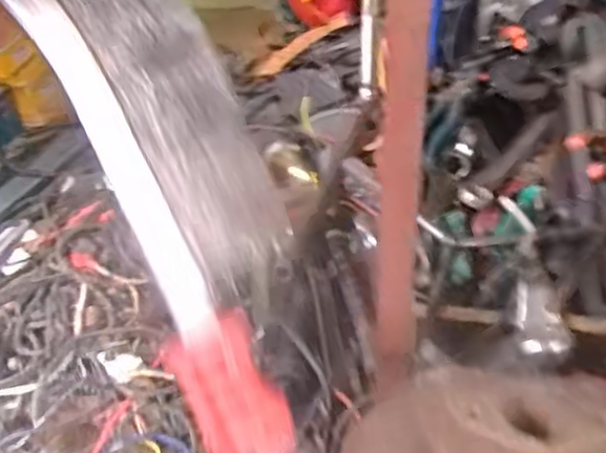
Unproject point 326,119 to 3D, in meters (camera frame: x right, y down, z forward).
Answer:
(0.031, -0.133, 0.979)

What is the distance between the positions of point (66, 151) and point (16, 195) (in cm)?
11.8

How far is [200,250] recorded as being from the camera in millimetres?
244

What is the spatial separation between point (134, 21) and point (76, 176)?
2.210ft

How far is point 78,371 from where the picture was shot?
0.656m

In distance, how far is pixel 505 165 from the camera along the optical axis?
2.479 ft

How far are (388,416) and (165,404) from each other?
0.226m

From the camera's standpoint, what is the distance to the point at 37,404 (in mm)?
639

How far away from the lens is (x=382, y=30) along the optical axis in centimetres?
43.6

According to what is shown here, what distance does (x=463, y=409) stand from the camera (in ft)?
1.401

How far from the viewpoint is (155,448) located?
582 millimetres

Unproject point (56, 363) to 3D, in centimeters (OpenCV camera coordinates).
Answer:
(-20.9, 11.8, 66.3)

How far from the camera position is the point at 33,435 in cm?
61.4

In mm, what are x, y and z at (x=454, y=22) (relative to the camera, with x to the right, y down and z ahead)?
(185, -246, 946)

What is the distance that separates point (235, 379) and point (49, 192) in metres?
0.683

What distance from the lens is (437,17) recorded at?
927 millimetres
